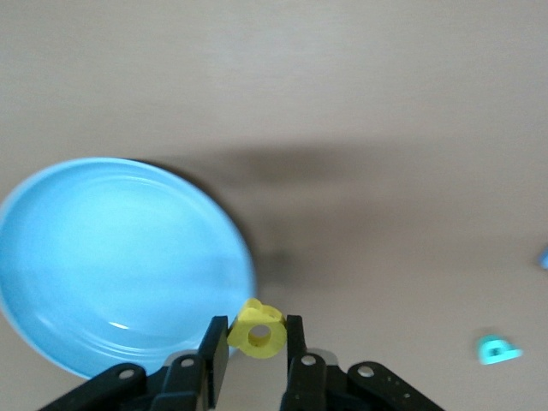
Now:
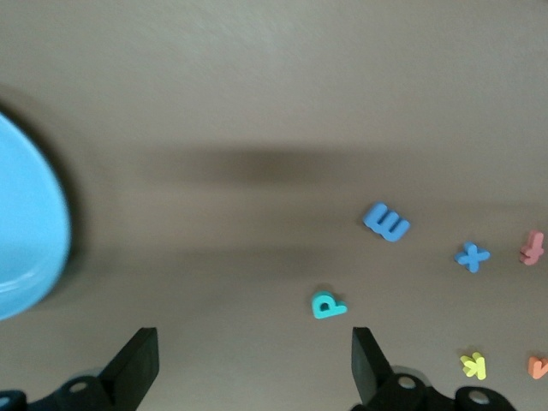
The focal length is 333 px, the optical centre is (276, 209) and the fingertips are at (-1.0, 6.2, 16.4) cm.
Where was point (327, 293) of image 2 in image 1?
[496, 337]
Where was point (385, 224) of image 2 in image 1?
out of view
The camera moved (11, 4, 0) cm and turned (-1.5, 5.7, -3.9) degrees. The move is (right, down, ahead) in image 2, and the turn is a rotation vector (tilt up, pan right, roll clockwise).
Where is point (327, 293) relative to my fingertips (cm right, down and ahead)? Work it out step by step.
Same point in image 1: (496, 337)
Lens distortion: small
With the camera's turn undone = (496, 337) rotated by (1.5, -5.7, 3.9) degrees = (441, 333)
Disparity in x = 441 - 327 = 114 px
Pixels from centre = 441 - 276 = 165 px
Depth = (focal length * move right - pixels from centre * move ahead) / disparity = (333 * 11 - 165 * 0) / 114 = (3663 - 0) / 114 = 3663 / 114 = 32.1 cm
Right of the camera = (x - centre x) * depth / focal length = (327 - 276) * 32.1 / 333 = 4.9 cm
Down from the camera = (y - centre y) * depth / focal length = (293 - 209) * 32.1 / 333 = 8.1 cm
Offset = (right, down, depth) - fingertips = (4.9, 8.1, 32.1) - (-1.0, 6.2, 16.4) = (5.9, 1.9, 15.7) cm
Between the fingers? no
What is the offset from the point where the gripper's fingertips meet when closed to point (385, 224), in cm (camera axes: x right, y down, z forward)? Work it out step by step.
Same point in image 1: out of view, so can't triangulate
Estimated depth ≈ 29.1 cm
Right of the camera = (x - centre x) * depth / focal length = (385 - 276) * 29.1 / 333 = 9.5 cm
Down from the camera = (y - centre y) * depth / focal length = (224 - 209) * 29.1 / 333 = 1.3 cm
Offset = (right, down, depth) - fingertips = (9.5, 1.3, 29.1) - (-1.0, 6.2, 16.4) = (10.5, -4.9, 12.7) cm
Between the fingers? no
